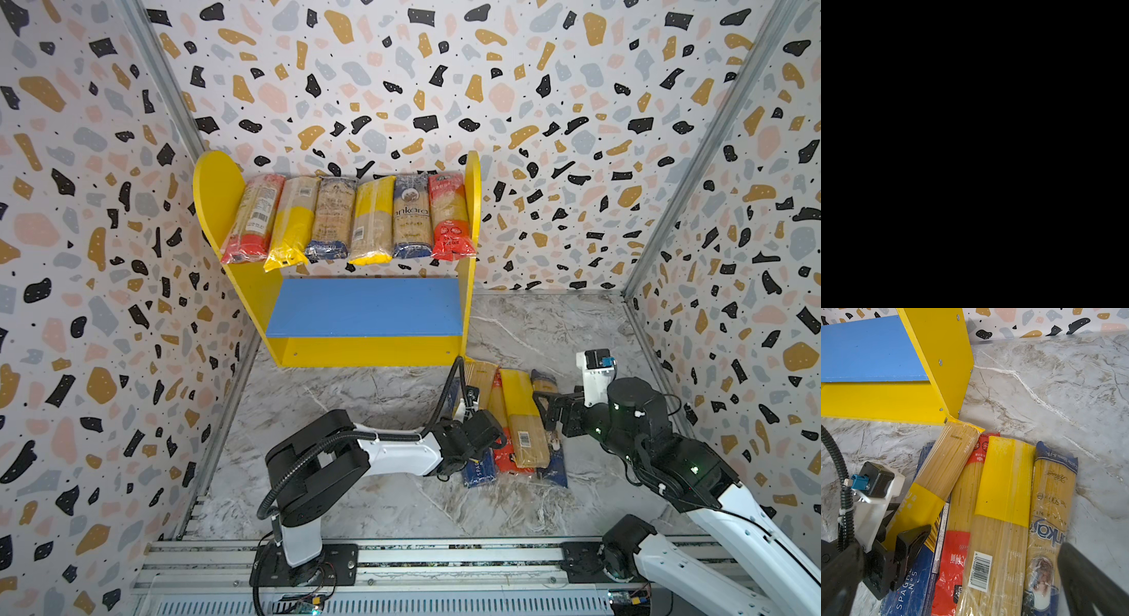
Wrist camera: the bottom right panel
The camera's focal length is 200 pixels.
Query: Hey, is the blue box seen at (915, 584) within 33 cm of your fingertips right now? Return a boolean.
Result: True
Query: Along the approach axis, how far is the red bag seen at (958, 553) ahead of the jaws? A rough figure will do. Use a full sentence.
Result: Counting only the direction the gripper points, the red bag seen at (958, 553) is ahead of the jaw tips by 5 in.
